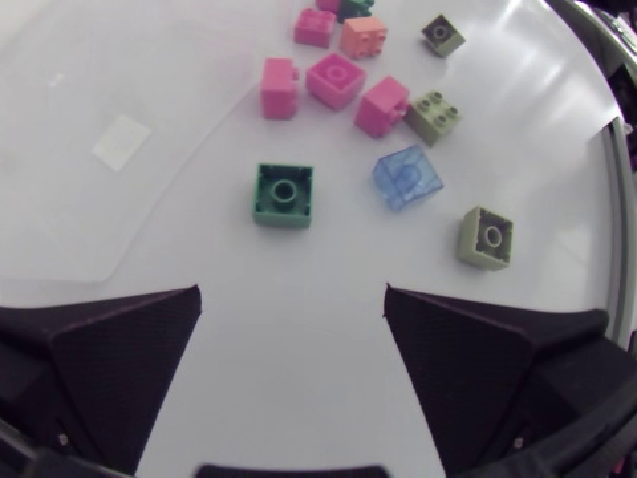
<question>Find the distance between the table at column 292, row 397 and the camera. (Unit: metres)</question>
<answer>0.154</answer>
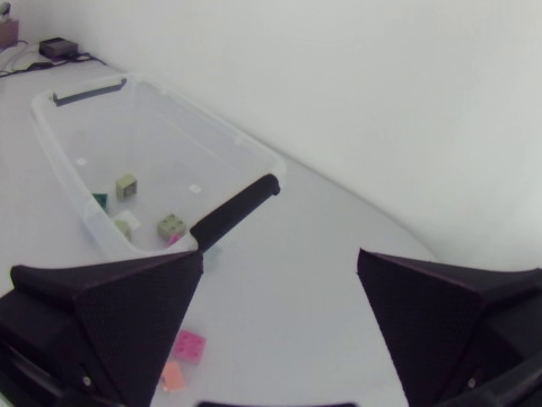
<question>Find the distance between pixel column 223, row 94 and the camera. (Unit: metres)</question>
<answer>0.624</answer>
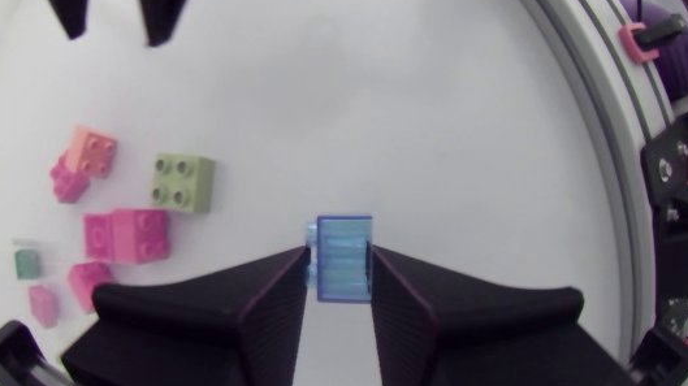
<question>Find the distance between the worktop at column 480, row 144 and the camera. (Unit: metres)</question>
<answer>0.152</answer>
